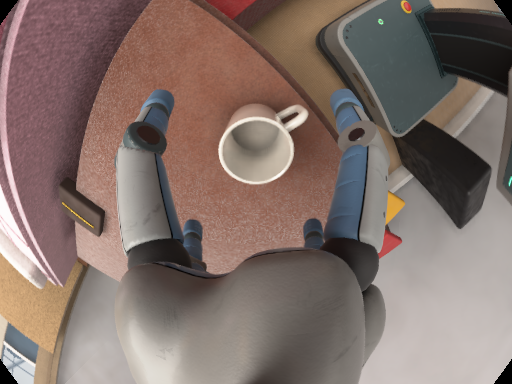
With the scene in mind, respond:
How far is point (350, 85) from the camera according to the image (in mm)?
536

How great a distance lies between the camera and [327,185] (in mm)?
363

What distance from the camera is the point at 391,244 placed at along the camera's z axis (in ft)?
1.66

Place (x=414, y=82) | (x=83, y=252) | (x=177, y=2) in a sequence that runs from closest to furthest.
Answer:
1. (x=177, y=2)
2. (x=414, y=82)
3. (x=83, y=252)

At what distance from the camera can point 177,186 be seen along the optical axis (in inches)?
14.03

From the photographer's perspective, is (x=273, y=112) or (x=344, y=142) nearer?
(x=344, y=142)

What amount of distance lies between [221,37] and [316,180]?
0.31 meters

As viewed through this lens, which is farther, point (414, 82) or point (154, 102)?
point (414, 82)

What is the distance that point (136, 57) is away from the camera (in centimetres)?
19.4

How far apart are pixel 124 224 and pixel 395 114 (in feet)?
2.34

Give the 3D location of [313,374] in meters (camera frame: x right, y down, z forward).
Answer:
(0.010, 0.030, 0.019)

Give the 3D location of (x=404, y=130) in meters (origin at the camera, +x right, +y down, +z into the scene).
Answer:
(0.540, -0.224, 0.490)

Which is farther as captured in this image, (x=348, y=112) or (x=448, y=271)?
(x=448, y=271)

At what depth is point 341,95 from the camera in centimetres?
10.0

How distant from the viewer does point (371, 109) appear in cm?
52.0

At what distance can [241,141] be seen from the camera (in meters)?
0.30

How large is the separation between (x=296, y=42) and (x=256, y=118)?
615mm

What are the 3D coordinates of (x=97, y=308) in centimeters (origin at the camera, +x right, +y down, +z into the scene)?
(-175.6, 129.1, 119.7)

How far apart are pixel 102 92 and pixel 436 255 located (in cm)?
123.0

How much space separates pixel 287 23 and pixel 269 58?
497 mm

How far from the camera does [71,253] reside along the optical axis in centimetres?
74.9

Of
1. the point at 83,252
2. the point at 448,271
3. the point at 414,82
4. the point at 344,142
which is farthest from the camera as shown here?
the point at 83,252

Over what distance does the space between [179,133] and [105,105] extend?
0.554ft
